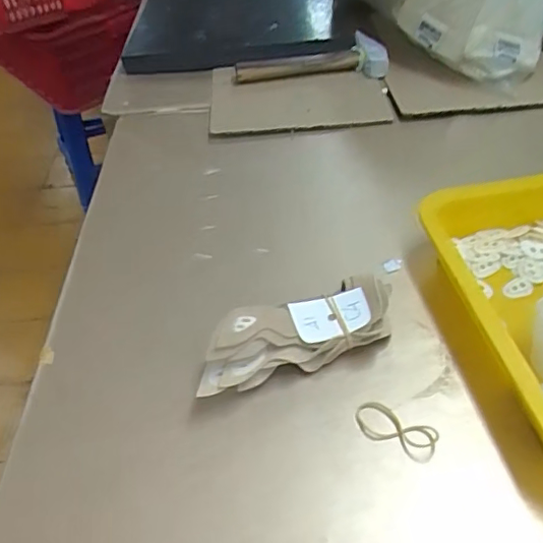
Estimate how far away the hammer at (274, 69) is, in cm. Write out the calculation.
Opposite edges: (234, 65), (388, 60)
Actual size parallel to the image plane ≈ 19.6 cm
Size in pixels = √((388 − 234)² + (65 − 60)²) = 154 px
Focal length ≈ 580 px
Distance = focal length × actual size ÷ size in pixels = 580 × 19.6 ÷ 154 = 73.8 cm
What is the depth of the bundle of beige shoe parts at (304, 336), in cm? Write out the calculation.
Opposite edges: (205, 359), (387, 309)
Actual size parallel to the image plane ≈ 12.9 cm
Size in pixels = √((387 − 205)² + (359 − 309)²) = 189 px
Distance = focal length × actual size ÷ size in pixels = 580 × 12.9 ÷ 189 = 39.6 cm
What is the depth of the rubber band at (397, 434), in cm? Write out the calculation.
Opposite edges: (355, 412), (435, 449)
Actual size parallel to the image plane ≈ 5.4 cm
Size in pixels = √((435 − 355)² + (449 − 412)²) = 88 px
Distance = focal length × actual size ÷ size in pixels = 580 × 5.4 ÷ 88 = 35.6 cm
